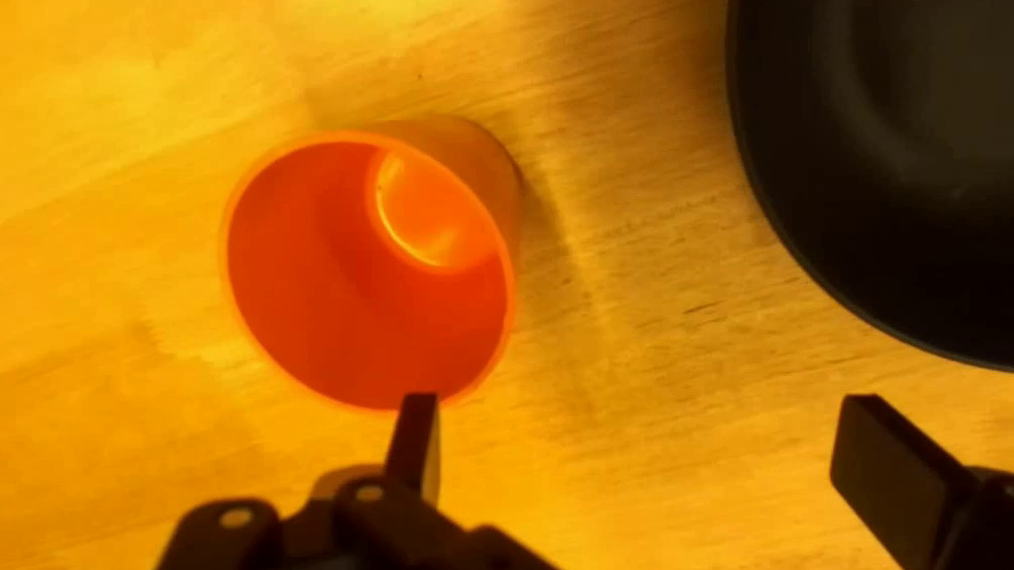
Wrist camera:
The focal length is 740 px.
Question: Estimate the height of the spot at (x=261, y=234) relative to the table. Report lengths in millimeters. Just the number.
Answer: 66

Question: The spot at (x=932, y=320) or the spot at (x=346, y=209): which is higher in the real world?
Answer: spot at (x=932, y=320)

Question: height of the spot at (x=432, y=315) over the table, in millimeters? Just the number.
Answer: 31

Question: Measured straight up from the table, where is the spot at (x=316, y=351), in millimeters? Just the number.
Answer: 69

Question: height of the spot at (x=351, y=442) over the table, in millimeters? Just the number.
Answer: 0

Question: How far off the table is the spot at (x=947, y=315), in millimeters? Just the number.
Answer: 52

